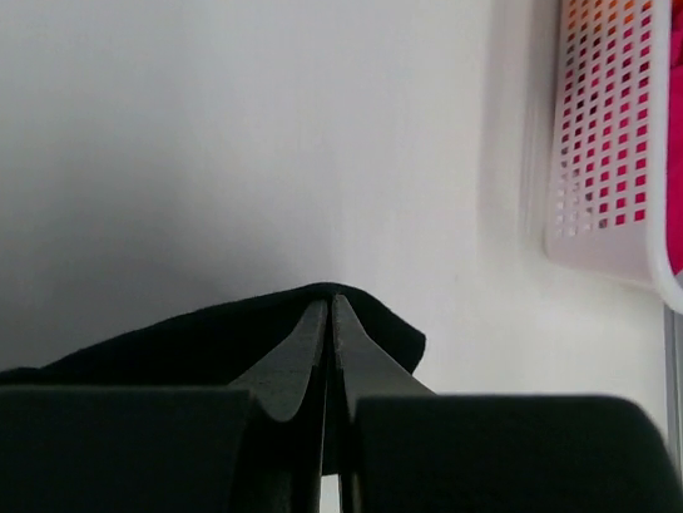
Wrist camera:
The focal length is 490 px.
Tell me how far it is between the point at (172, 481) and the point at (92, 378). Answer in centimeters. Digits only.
16.9
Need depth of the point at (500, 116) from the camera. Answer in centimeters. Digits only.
35.8
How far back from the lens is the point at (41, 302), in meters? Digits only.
0.217
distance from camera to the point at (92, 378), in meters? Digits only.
0.176
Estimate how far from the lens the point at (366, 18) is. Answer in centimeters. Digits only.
31.0
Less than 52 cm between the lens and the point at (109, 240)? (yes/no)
Yes.
